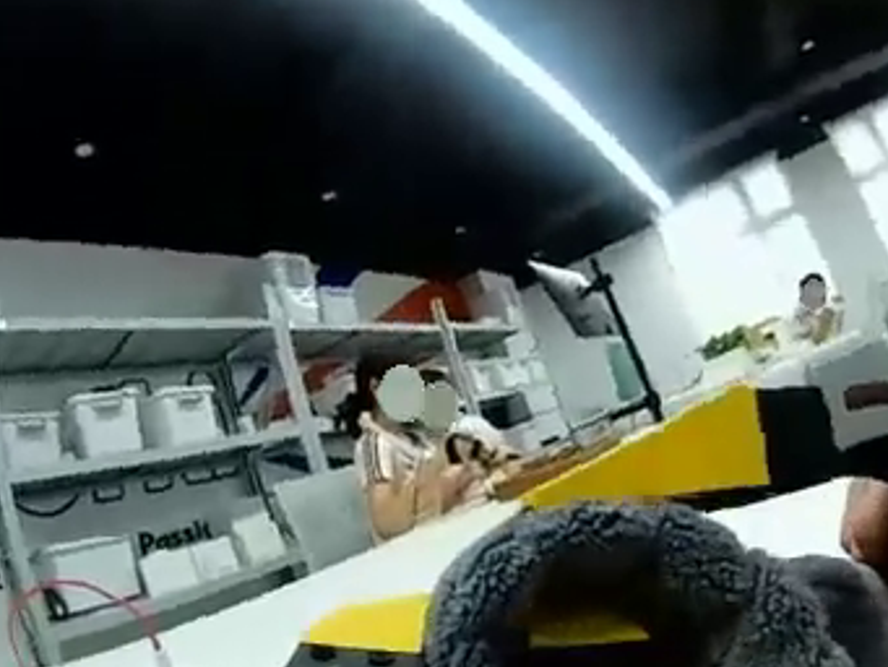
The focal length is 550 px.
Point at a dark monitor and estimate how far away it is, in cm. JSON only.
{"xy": [574, 295], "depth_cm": 219.3}
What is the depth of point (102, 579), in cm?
167.8
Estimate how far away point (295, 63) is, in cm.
224.2
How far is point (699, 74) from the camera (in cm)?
336.6
